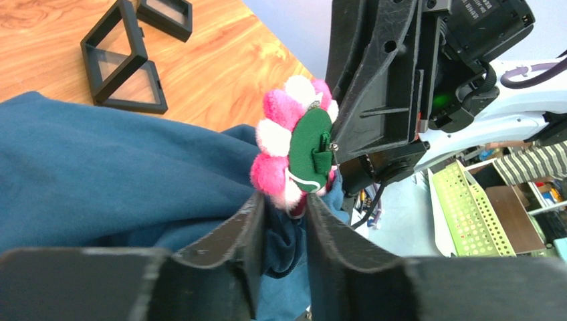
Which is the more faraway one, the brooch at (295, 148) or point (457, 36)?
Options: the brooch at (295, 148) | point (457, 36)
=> point (457, 36)
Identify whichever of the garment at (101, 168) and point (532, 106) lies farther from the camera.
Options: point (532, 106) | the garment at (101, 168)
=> point (532, 106)
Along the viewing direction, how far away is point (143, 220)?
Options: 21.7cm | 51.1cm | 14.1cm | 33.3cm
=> 14.1cm
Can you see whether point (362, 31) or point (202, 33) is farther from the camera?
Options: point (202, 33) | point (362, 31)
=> point (202, 33)
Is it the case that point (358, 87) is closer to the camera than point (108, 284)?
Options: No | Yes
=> No
